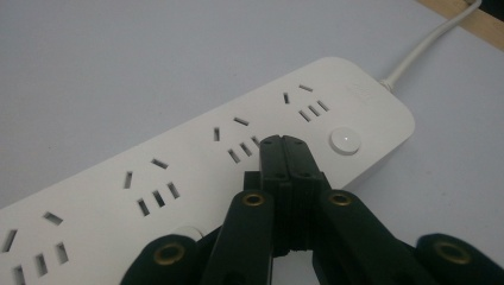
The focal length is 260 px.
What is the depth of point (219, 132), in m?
0.123
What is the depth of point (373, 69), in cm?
20.1
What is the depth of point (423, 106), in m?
0.184
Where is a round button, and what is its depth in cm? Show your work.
Location: (345, 139)
Edges: (331, 134), (358, 148)
Size in the image = √((358 - 331)² + (148 - 134)²) = 30 px
Physical size ≈ 1.4 cm
Depth = focal length · physical size / size in the image = 260 · 1.4 / 30 = 12.1 cm
